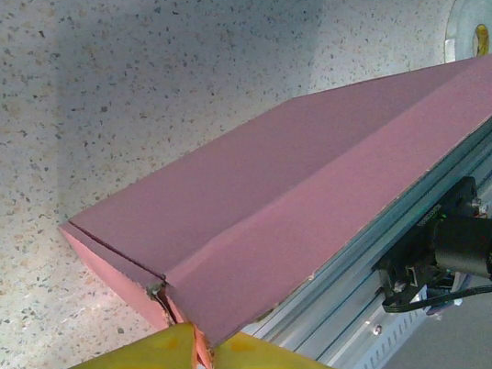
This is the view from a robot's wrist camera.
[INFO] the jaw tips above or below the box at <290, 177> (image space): Below.
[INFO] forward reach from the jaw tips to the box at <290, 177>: 4.7 cm.
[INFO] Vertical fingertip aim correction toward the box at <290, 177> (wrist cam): Up.
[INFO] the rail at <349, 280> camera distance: 35.1 cm.
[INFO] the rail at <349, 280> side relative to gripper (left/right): Right.
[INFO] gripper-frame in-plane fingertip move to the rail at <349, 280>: Right by 14.4 cm, then down by 14.6 cm.
